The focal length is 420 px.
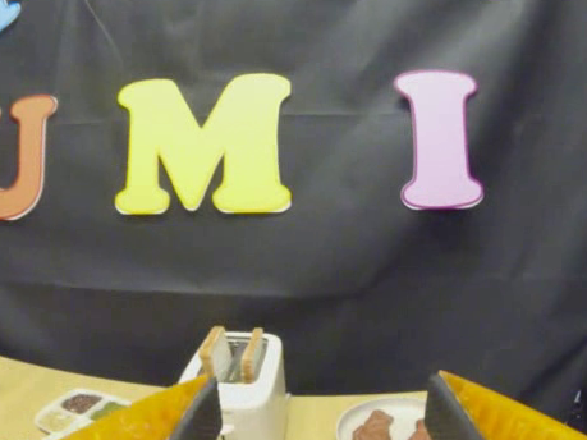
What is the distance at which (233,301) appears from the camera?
2.543 ft

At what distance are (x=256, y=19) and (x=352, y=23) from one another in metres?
0.196

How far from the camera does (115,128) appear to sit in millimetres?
757

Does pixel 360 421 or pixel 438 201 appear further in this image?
pixel 438 201

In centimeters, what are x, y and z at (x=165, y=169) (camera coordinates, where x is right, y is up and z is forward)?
(-25.2, 11.2, 77.3)

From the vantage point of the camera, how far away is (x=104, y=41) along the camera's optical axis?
0.734 meters

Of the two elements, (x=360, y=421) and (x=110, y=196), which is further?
(x=110, y=196)

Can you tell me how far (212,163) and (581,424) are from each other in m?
1.126

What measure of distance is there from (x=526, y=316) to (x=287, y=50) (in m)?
0.812

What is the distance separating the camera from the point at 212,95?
2.499 ft

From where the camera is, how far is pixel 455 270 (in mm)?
769

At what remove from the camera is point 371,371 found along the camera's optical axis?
0.784 metres

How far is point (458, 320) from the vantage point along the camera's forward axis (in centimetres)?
77.5

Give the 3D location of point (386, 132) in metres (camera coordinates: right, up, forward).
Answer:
(0.178, 0.192, 0.760)

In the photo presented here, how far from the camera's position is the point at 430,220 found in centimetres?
76.5

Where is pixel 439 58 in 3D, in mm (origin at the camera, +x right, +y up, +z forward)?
(297, 382, 750)

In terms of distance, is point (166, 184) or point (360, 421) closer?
point (360, 421)

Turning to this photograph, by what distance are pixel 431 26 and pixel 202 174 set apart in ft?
1.944

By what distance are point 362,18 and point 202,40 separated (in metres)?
0.331

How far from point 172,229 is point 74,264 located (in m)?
0.236

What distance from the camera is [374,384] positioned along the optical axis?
786mm
